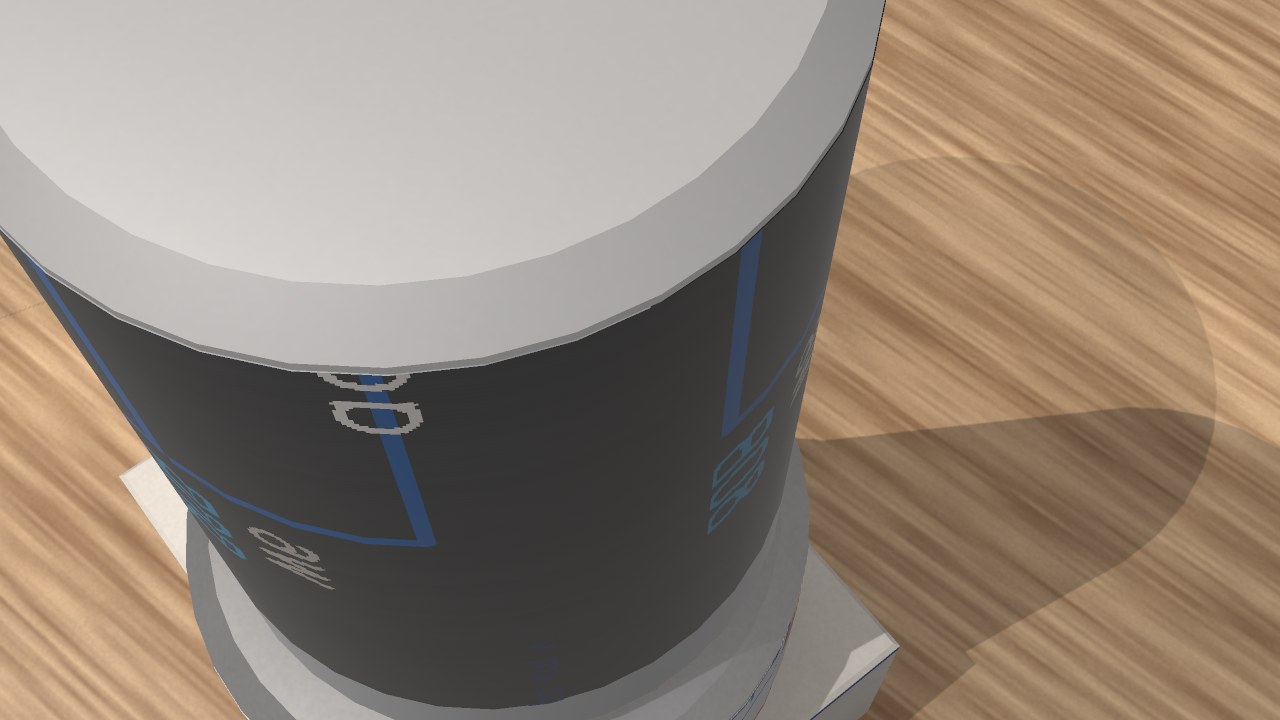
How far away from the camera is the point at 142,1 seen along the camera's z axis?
0.115 metres

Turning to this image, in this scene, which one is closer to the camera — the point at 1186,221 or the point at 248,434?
the point at 248,434

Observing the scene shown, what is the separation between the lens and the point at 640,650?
18.1 centimetres

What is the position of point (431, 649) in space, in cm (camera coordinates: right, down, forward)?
(-2.1, 3.0, 16.5)

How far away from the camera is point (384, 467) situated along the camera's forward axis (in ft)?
0.399

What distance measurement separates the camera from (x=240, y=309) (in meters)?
0.106

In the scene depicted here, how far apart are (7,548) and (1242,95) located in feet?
0.899

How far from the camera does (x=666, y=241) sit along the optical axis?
4.26 inches

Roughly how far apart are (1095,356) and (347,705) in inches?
7.18

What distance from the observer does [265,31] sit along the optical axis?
11.4 cm

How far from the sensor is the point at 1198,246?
33.6cm

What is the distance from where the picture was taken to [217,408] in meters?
0.117

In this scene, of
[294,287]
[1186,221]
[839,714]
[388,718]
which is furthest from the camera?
[1186,221]

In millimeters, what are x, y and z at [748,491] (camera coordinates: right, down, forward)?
(11, 13, 163)

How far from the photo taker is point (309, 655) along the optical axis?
188mm

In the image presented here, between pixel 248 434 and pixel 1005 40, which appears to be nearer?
pixel 248 434

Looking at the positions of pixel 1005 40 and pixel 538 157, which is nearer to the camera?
pixel 538 157

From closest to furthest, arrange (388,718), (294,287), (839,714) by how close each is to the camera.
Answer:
(294,287) → (388,718) → (839,714)

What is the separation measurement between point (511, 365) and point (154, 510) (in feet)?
0.528

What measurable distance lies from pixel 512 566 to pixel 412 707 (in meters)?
0.053

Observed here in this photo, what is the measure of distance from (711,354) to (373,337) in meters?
0.029

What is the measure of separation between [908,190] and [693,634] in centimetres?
17.5

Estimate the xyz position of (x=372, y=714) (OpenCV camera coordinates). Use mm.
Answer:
(-34, 45, 203)
